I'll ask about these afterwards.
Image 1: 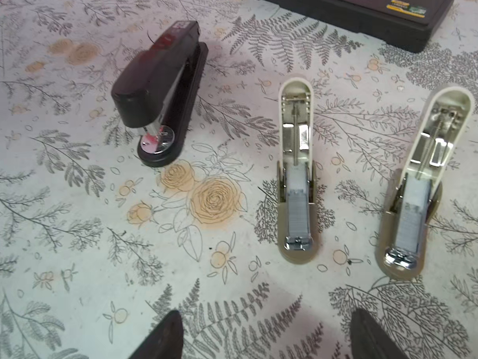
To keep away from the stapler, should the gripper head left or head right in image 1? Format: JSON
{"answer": "right"}
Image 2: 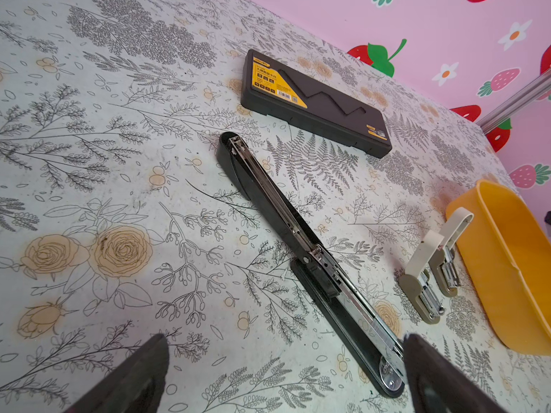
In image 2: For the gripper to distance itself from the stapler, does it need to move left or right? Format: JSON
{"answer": "left"}
